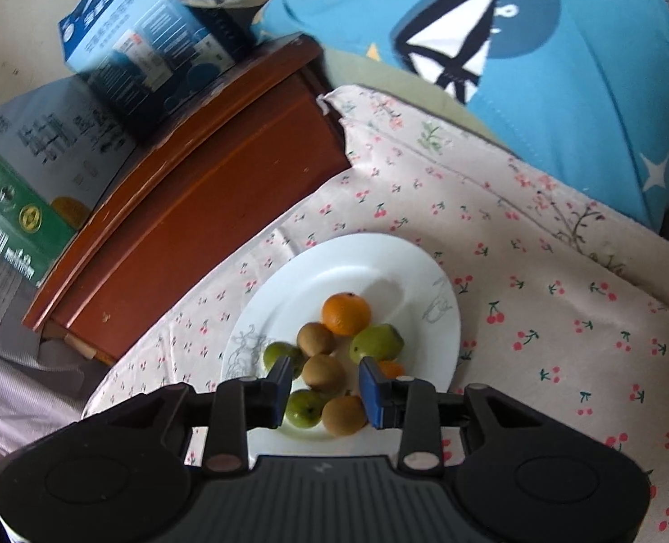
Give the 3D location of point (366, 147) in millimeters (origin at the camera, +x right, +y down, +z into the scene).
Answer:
(34, -132, 340)

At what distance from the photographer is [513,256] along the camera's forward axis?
0.216 metres

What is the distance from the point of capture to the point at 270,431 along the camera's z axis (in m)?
0.225

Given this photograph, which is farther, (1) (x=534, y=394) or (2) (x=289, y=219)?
(2) (x=289, y=219)

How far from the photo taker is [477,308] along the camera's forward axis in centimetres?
21.3

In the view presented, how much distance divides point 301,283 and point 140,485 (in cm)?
26.3

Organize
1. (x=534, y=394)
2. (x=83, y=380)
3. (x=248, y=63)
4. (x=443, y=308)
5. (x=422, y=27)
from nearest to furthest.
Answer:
(x=422, y=27) → (x=534, y=394) → (x=443, y=308) → (x=248, y=63) → (x=83, y=380)

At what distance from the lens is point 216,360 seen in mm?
312

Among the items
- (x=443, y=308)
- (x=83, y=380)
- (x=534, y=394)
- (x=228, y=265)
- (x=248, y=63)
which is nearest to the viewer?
(x=534, y=394)

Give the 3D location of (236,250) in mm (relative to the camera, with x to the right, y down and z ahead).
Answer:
(-117, -26, 392)

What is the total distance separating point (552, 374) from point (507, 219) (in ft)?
0.339

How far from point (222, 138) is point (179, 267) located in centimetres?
16.4

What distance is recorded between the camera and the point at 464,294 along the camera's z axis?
0.225 metres

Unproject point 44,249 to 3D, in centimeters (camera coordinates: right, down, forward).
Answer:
(-32.2, -2.9, 27.0)

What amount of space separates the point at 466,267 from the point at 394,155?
126 mm

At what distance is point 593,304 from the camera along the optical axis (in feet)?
0.518

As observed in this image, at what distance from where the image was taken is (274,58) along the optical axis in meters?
0.271

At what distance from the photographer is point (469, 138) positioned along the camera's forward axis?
173 millimetres

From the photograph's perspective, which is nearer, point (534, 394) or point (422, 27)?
point (422, 27)

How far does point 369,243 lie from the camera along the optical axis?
0.926 feet

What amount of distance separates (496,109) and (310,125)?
24.3cm

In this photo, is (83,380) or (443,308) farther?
(83,380)

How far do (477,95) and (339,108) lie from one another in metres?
0.200
